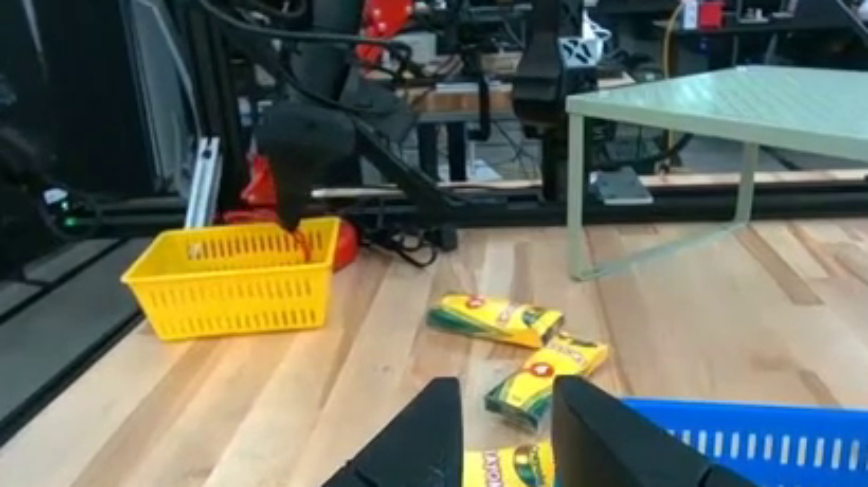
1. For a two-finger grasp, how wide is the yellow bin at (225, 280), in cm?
14.4
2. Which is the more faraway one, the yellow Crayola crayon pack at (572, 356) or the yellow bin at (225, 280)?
yellow bin
